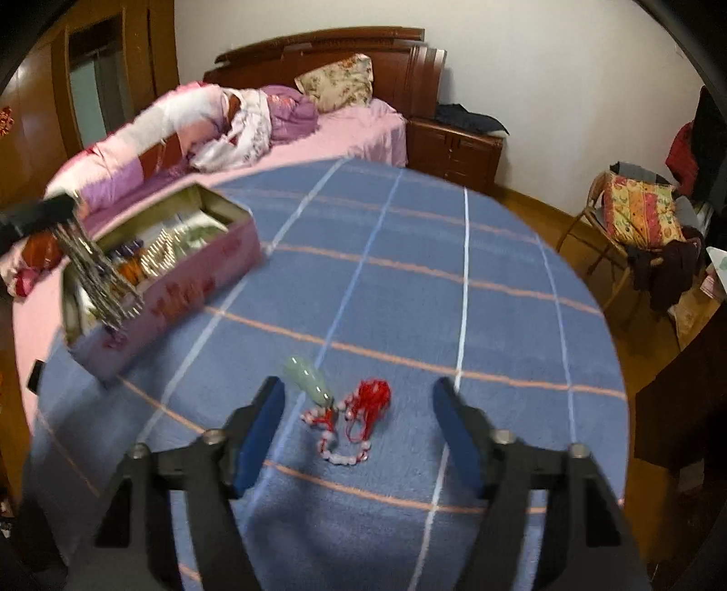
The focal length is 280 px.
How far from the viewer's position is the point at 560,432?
0.13m

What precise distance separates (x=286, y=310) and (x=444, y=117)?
62.98 inches

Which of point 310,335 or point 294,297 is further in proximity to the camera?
point 294,297

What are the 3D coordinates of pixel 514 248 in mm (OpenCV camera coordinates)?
(165, -64, 250)

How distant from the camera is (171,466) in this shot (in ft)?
0.20

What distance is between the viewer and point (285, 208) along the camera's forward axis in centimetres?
29.5

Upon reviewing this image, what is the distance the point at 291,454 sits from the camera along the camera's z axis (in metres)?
0.14

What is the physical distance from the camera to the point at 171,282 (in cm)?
17.5

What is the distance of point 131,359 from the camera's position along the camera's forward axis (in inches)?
6.62

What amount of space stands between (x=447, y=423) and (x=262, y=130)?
3.489ft

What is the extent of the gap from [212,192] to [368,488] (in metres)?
0.30

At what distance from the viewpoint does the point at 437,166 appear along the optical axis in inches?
53.09

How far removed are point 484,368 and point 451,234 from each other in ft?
0.49

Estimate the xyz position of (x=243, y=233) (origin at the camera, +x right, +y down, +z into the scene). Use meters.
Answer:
(-0.092, -0.064, 0.212)

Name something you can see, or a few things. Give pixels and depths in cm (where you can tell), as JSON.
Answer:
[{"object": "pale green jade pendant", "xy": [309, 380], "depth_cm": 17.0}, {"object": "tin", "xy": [182, 282], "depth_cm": 18.5}, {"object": "round table", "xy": [409, 273], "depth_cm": 23.1}, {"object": "necklace", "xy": [98, 282]}]

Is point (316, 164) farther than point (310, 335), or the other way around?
point (316, 164)

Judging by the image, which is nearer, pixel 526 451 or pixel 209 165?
pixel 526 451

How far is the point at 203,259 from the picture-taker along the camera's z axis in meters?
0.19
